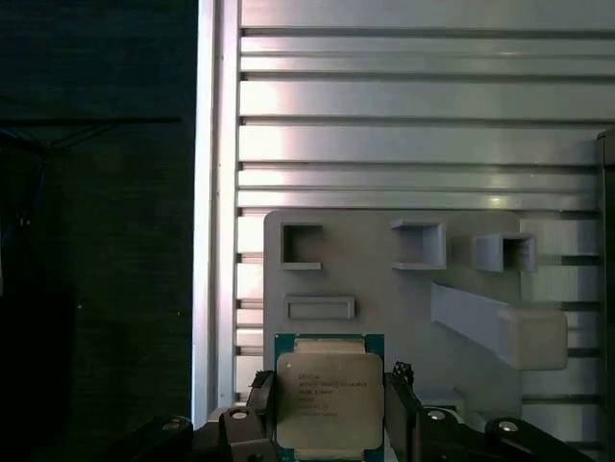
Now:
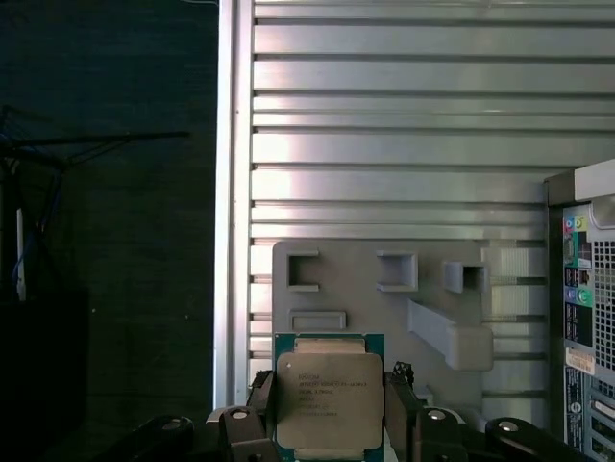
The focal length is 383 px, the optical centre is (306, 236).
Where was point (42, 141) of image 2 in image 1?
[19, 123]
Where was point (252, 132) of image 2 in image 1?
[239, 79]
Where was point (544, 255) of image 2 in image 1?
[597, 228]
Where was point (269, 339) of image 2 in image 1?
[260, 332]
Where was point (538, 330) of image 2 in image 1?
[590, 320]
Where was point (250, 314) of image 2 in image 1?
[236, 301]
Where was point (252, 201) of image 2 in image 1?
[239, 163]
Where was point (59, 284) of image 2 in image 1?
[42, 279]
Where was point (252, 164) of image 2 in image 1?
[239, 117]
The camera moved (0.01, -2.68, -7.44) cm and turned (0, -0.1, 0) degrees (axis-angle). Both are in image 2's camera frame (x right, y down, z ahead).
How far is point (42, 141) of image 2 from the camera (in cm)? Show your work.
Match in image 1: (19, 123)
Lens distortion: small
With the camera's turn undone = (19, 123) rotated by (0, 0.1, 0) degrees = (20, 123)
Parallax in x = 20 - 42 = -22 px
Pixels from centre = 20 - 306 = -286 px
Depth = (focal length · move right - pixels from centre · move ahead) / parallax = (383 · 0.01 - (-286) · (-7.44)) / (-22) = (3.83 - 2127.84) / (-22) = -2124.01 / (-22) = 96.5 cm
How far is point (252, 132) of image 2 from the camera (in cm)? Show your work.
Match in image 1: (239, 79)
Lens distortion: small
With the camera's turn undone = (239, 79) rotated by (0, 0.1, 0) degrees = (240, 79)
Parallax in y = 79 - 132 = -53 px
Pixels from centre = 79 - 236 = -157 px
Depth = (focal length · move down - pixels from centre · move ahead) / parallax = (383 · (-2.68) - (-157) · (-7.44)) / (-53) = (-1026.44 - 1168.08) / (-53) = -2194.52 / (-53) = 41.4 cm
